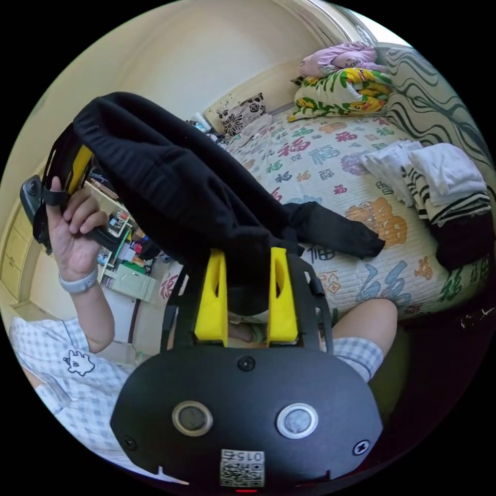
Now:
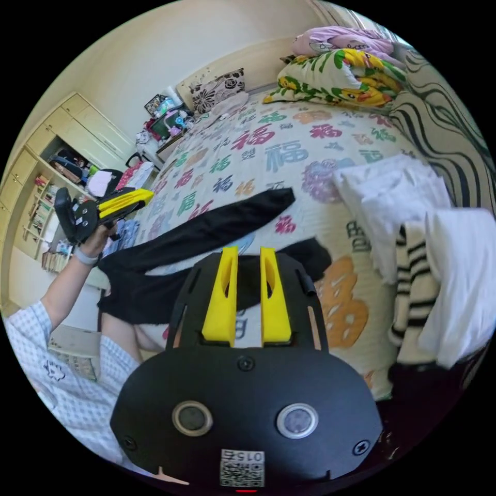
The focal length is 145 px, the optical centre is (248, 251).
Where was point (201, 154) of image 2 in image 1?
[249, 163]
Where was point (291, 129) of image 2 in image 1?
[321, 138]
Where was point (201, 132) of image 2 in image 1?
[238, 150]
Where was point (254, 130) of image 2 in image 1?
[292, 142]
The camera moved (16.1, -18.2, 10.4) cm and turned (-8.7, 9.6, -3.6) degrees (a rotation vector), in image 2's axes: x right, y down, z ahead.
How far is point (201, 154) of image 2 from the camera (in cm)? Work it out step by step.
Match in image 1: (249, 163)
Lens distortion: too large to triangulate
Depth by eye: about 64.5 cm
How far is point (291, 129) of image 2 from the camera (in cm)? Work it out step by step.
Match in image 1: (321, 138)
Lens distortion: too large to triangulate
Depth by eye: about 41.7 cm
